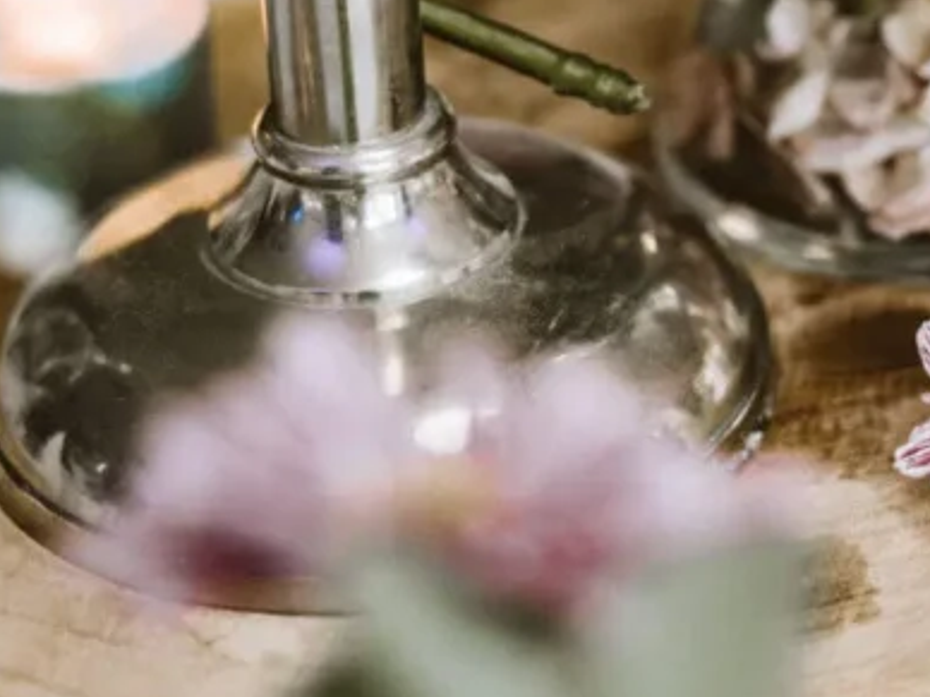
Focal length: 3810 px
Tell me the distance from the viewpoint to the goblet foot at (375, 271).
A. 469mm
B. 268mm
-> A
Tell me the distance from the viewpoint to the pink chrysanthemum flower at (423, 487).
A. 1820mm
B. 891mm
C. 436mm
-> C
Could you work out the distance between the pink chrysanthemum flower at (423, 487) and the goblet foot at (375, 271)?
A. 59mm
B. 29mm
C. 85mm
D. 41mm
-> D
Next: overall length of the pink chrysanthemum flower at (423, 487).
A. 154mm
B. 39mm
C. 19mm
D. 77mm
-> D
